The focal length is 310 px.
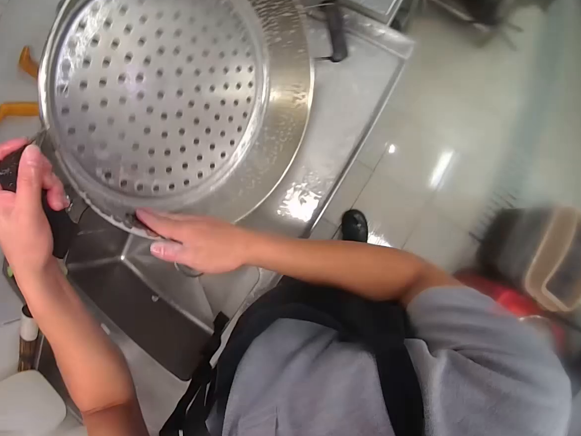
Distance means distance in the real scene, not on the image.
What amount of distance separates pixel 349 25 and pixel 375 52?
79 mm

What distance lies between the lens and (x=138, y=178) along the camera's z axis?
1.386ft

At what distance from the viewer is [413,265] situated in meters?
0.353

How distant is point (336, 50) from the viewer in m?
0.454

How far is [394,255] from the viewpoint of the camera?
36.2cm

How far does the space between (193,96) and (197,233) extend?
240 millimetres

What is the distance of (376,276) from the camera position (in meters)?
0.358

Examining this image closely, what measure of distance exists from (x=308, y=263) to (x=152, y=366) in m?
0.541

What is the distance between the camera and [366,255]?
360 millimetres

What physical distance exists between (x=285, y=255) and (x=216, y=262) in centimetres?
8.0

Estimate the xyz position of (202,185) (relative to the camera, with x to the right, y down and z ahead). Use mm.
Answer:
(-155, -56, 522)

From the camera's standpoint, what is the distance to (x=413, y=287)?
1.157 feet

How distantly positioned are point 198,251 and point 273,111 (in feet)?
1.066

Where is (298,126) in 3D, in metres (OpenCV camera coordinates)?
(0.016, -0.156, 0.511)

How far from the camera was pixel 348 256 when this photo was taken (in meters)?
0.363

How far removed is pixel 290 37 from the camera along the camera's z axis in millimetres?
452

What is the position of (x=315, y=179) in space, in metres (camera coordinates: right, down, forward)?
(0.045, -0.070, 0.560)
